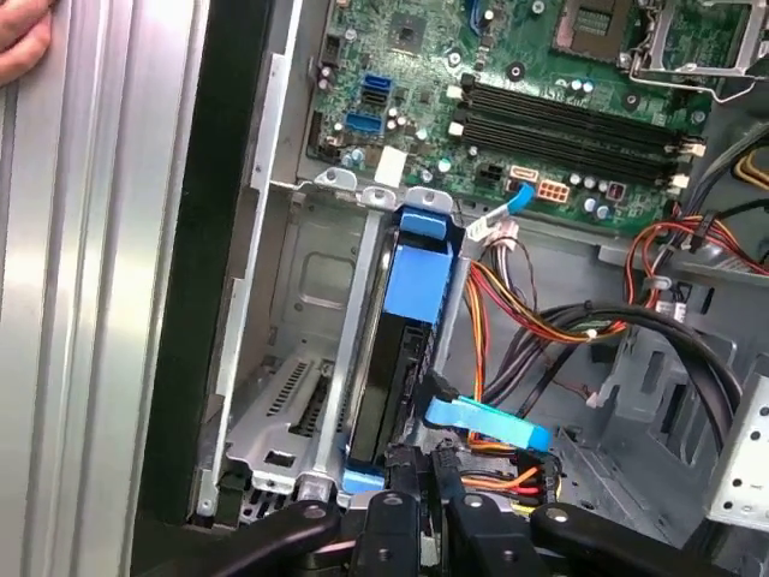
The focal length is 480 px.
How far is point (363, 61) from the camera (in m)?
0.303
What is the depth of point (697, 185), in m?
0.307
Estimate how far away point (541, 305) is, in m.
0.341
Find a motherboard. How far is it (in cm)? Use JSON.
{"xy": [471, 99], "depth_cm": 29.9}
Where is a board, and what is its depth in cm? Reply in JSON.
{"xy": [425, 60], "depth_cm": 30.3}
